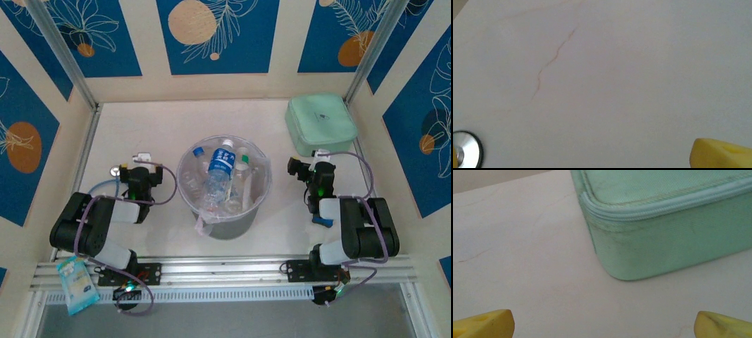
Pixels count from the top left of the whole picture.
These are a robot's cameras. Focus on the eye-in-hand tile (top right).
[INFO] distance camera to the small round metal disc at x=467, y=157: 185 mm
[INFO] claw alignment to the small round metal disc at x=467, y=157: left: 82 mm and down: 75 mm
